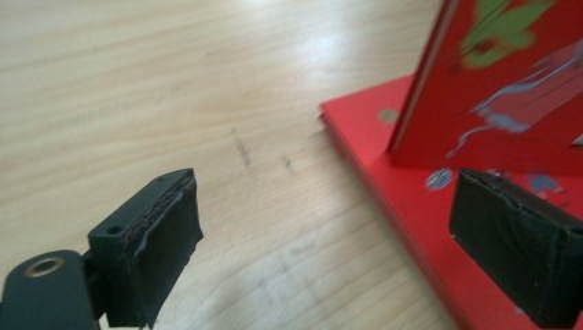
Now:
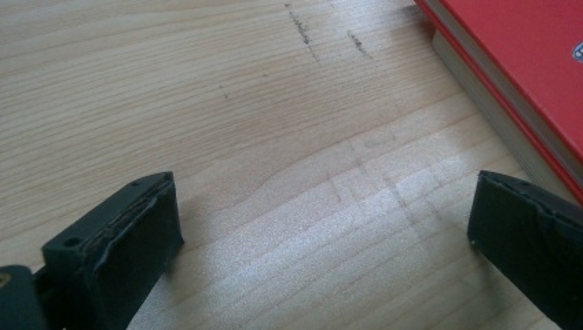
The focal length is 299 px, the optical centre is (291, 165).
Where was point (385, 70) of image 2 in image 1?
[308, 186]
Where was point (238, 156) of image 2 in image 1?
[192, 269]
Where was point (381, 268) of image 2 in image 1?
out of view
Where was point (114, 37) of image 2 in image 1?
[90, 166]
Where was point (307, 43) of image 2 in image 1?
[248, 165]
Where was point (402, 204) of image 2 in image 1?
[317, 302]
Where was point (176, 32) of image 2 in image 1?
[143, 159]
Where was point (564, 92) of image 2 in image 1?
[421, 214]
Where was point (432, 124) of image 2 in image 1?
[342, 231]
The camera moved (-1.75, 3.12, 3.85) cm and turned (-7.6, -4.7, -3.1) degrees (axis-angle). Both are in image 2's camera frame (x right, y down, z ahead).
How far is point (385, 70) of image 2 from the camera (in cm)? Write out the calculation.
Match in image 1: (308, 186)
Lens distortion: small
Without the rotation = (308, 186) rotated by (7.6, 4.7, 3.1) degrees = (333, 148)
Parallax in y = 148 - 70 = 78 px
Pixels from centre = 148 - 165 = -17 px
Depth = (focal length * move down - pixels from centre * move ahead) / parallax = (299 * 3.12 - (-17) * 3.85) / 78 = (932.88 - (-65.45)) / 78 = 998.33 / 78 = 12.8 cm
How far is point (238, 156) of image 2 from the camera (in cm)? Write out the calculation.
Match in image 1: (192, 269)
Lens distortion: small
Without the rotation = (192, 269) rotated by (7.6, 4.7, 3.1) degrees = (217, 220)
Parallax in y = 220 - 156 = 64 px
Pixels from centre = 220 - 165 = 55 px
Depth = (focal length * move down - pixels from centre * move ahead) / parallax = (299 * 3.12 - 55 * 3.85) / 64 = (932.88 - 211.75) / 64 = 721.13 / 64 = 11.3 cm
